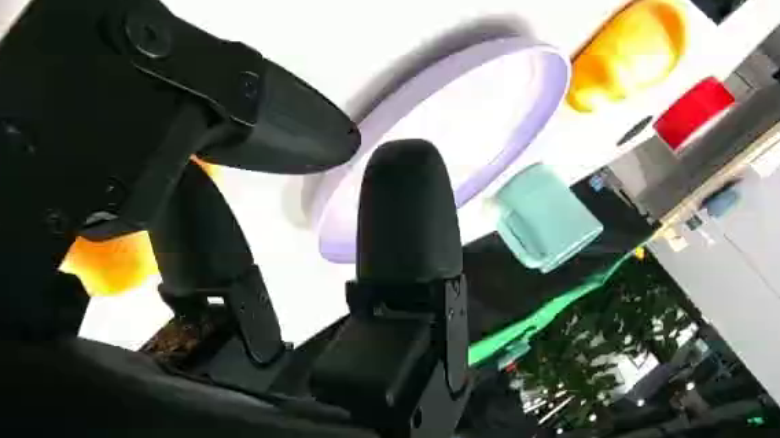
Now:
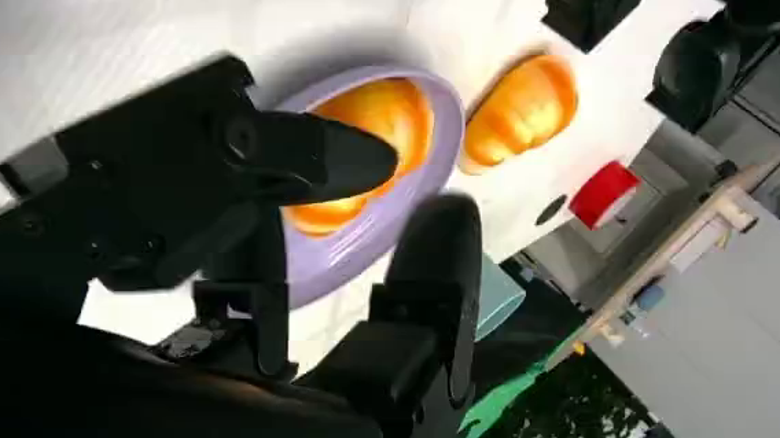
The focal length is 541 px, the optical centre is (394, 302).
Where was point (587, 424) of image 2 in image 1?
[636, 324]
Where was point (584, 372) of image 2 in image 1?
[640, 275]
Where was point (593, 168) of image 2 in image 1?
[686, 87]
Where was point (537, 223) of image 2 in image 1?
[619, 143]
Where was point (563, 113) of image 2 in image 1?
[673, 57]
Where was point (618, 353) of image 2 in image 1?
[679, 257]
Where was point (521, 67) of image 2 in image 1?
[629, 11]
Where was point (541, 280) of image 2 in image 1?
[610, 190]
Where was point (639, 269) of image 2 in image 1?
[714, 174]
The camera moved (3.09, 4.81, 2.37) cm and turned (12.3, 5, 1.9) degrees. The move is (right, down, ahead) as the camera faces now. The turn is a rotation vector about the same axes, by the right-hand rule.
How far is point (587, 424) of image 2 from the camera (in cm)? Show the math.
In image 1: (636, 324)
Lens distortion: small
With the camera's turn undone = (636, 324) rotated by (-12.3, -5, -1.9) degrees = (590, 433)
Parallax in y = 433 − 424 = 9 px, too small to triangulate
Depth ≈ 356.5 cm
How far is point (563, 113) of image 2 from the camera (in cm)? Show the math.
In image 1: (673, 57)
Lens distortion: small
With the camera's turn undone = (673, 57) rotated by (-12.3, -5, -1.9) degrees = (594, 185)
Parallax in y = 185 − 113 = 72 px
Pixels from centre = 185 − 302 = -117 px
Depth = (focal length × move down − pixels from centre × move ahead) / parallax = (541 × 4.81 − (-117) × 2.37) / 72 = (2602.21 − (-277.29)) / 72 = 2879.5 / 72 = 40.0 cm
